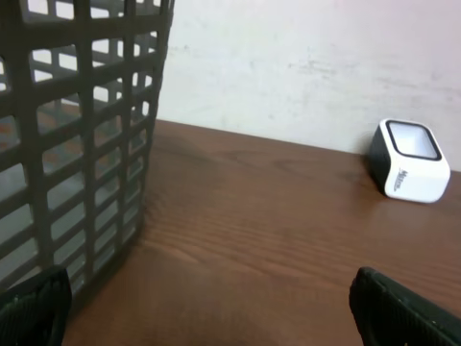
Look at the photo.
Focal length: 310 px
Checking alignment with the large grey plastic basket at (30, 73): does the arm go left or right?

left

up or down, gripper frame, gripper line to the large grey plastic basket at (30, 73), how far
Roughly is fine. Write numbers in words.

up fifty-four millimetres

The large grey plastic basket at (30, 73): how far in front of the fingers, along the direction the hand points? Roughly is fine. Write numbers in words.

fifty-four millimetres

